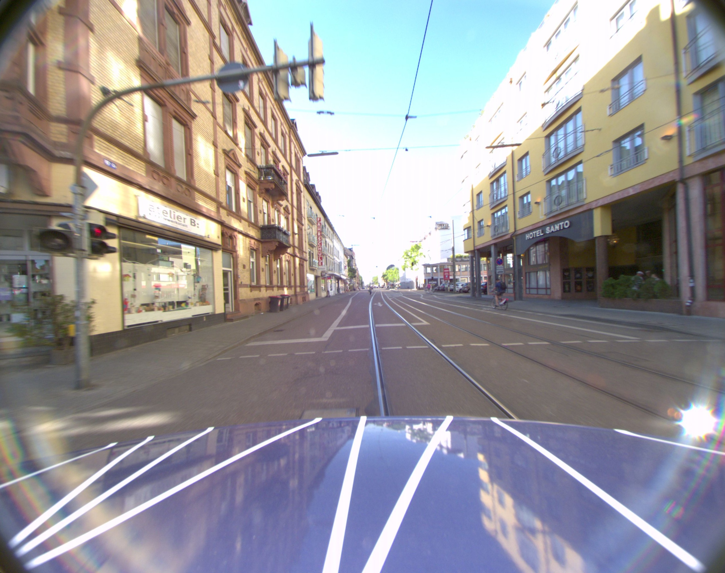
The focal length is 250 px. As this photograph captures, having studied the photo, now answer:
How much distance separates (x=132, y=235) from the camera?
7.00 m

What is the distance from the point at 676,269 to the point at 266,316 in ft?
64.1

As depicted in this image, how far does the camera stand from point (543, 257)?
2058cm

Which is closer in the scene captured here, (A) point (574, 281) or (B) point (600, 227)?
(B) point (600, 227)

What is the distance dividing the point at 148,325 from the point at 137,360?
1593 millimetres

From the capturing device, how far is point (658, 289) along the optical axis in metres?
9.94

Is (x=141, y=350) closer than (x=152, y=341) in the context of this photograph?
Yes

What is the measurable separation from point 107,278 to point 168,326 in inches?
92.7

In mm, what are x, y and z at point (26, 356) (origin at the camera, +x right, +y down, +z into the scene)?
(-7451, 1483, 5618)

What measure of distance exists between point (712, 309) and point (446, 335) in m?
8.90

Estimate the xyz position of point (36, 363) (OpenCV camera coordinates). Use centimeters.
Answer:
(-702, 158, 546)

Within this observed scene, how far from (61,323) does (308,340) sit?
5.77 m

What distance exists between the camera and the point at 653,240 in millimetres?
15813

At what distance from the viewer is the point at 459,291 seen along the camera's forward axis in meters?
37.3

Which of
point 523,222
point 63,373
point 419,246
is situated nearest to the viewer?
point 63,373

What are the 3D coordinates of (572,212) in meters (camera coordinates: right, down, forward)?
(11.31, -4.16, 13.79)

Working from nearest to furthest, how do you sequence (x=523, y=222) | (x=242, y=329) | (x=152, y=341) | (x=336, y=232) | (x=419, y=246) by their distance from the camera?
(x=152, y=341), (x=242, y=329), (x=523, y=222), (x=336, y=232), (x=419, y=246)

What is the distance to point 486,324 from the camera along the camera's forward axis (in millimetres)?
10133

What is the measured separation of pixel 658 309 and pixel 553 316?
333cm

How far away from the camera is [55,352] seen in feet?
18.3

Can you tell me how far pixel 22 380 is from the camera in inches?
193

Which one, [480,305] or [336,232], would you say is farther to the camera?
[336,232]

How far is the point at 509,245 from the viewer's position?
82.9 ft
